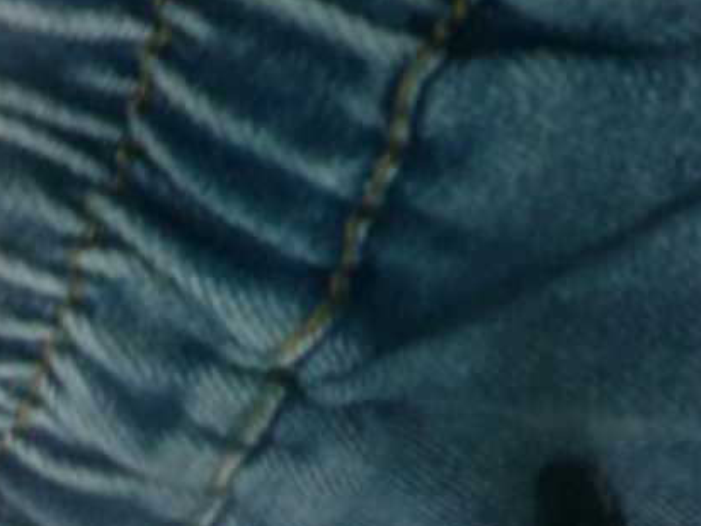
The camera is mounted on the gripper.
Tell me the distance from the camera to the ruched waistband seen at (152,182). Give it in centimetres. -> about 13.3 cm
